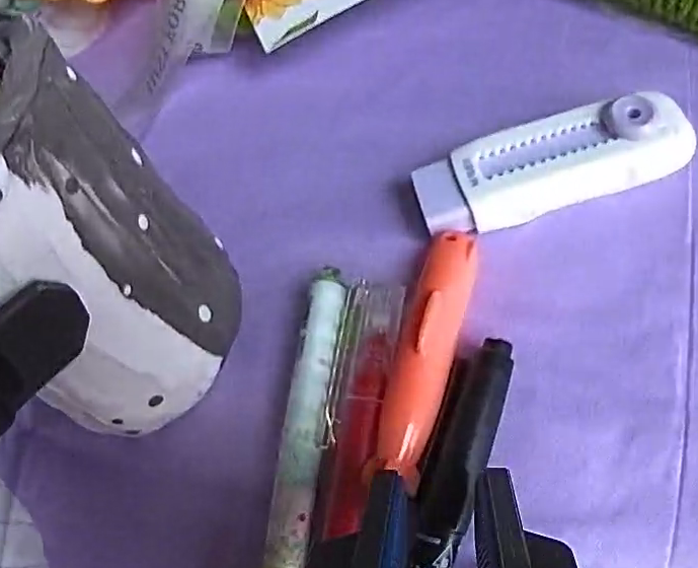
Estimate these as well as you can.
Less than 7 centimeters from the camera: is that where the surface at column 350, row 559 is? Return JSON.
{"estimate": false}

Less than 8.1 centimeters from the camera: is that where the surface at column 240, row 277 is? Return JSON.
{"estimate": false}

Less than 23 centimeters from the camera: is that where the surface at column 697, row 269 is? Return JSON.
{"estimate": true}

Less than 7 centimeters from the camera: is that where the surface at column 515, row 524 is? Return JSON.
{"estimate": false}

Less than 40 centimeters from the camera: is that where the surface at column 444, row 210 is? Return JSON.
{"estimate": true}

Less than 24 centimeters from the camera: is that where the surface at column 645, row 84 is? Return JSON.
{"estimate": true}

